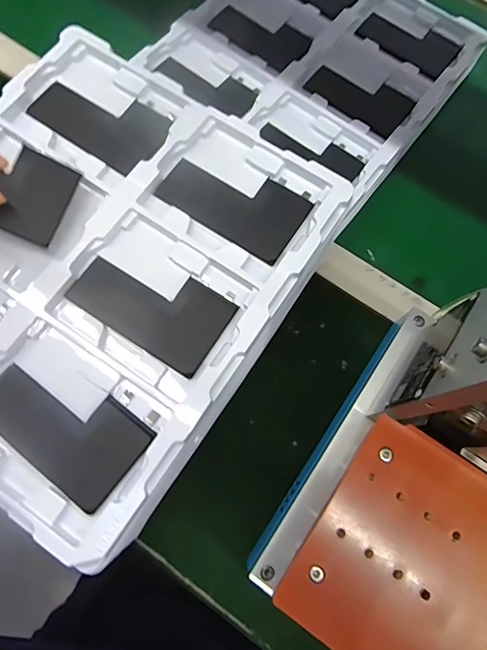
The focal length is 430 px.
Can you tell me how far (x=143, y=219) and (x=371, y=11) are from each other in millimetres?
397

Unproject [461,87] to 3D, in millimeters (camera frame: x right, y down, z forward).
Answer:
(263, -287, 522)

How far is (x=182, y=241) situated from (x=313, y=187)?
0.363 feet

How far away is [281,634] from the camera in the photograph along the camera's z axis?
0.350m

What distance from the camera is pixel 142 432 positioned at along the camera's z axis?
28.3 cm

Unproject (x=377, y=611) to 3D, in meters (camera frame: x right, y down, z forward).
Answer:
(0.079, 0.168, 0.254)

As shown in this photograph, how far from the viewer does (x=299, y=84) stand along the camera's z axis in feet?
1.498

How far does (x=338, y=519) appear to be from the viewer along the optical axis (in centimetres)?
27.2

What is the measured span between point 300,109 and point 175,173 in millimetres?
191

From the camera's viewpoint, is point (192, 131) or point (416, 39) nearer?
point (192, 131)

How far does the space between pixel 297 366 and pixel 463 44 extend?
0.407 metres

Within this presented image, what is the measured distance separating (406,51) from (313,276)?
28.5 cm

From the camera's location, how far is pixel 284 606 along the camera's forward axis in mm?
256

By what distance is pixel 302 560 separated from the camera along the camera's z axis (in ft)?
0.880

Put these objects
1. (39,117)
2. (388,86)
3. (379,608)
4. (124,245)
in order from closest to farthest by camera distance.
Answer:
(379,608)
(124,245)
(39,117)
(388,86)

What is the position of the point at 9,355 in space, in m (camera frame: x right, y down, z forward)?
(-0.158, 0.020, 0.291)

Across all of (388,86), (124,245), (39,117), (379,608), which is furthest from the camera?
(388,86)

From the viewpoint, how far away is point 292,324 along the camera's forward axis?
1.388 ft

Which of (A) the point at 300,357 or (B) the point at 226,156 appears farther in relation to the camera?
(A) the point at 300,357

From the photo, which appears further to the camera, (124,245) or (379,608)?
(124,245)

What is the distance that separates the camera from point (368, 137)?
17.41 inches

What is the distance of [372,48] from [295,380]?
1.239 ft

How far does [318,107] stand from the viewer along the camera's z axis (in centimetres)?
45.1
